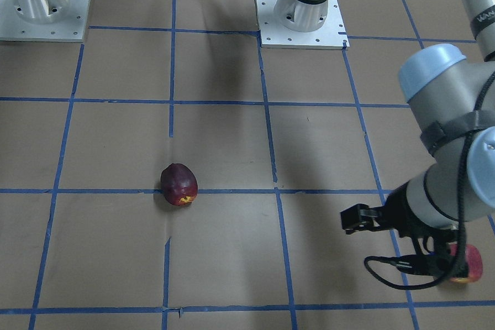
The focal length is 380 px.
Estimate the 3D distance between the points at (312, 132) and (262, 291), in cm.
39.5
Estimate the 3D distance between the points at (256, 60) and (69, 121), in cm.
51.1
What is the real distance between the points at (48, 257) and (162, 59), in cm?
55.8
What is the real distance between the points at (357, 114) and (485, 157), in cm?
62.2
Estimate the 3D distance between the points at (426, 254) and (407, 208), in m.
0.060
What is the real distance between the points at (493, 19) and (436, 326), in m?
0.584
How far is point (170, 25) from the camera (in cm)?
109.8
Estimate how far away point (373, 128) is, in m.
0.956
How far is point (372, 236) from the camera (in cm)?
82.5
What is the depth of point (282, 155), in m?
0.908
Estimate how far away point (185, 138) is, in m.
0.920
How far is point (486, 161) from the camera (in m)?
0.374
